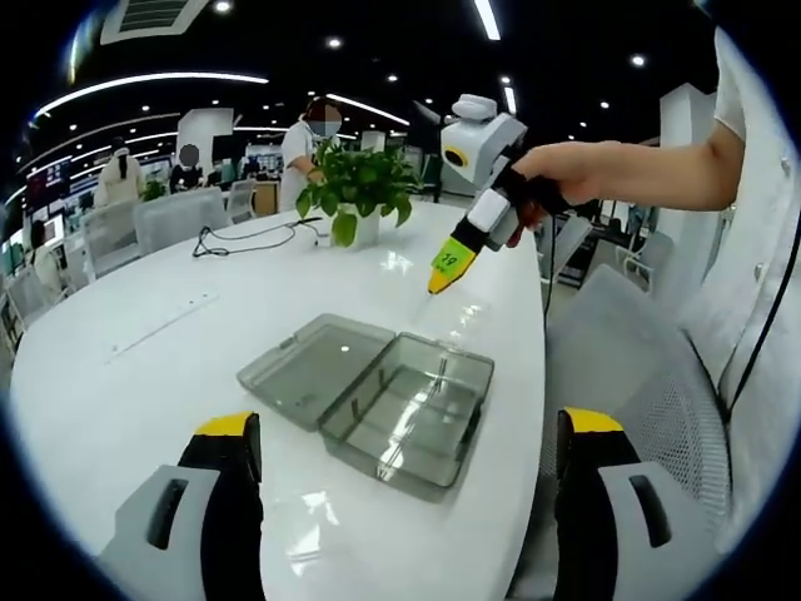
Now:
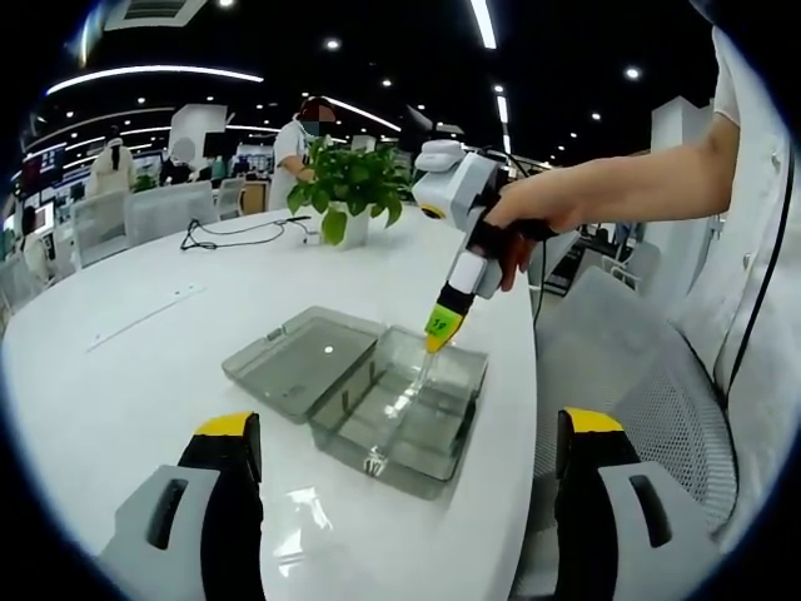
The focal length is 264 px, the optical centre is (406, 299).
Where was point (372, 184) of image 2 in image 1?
[381, 185]
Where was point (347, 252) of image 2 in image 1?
[358, 253]
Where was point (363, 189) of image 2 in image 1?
[372, 190]
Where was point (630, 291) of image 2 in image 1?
[640, 290]
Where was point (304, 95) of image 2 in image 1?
[310, 94]
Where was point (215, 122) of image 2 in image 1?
[222, 125]
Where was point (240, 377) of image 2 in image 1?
[254, 387]
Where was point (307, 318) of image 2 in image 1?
[318, 326]
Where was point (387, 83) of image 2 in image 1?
[393, 78]
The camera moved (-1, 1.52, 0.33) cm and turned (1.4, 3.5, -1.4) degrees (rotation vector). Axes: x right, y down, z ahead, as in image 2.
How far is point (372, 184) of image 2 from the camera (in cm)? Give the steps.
In image 1: (381, 185)
Lens distortion: too large to triangulate
Depth ≈ 63.0 cm
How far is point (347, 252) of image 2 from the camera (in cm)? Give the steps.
In image 1: (358, 253)
Lens distortion: small
Corrected for the turn = (358, 253) rotated by (-1.4, -3.5, 1.4) degrees = (342, 258)
Disparity in y = 258 - 252 = 6 px, too small to triangulate
Depth ≈ 68.0 cm
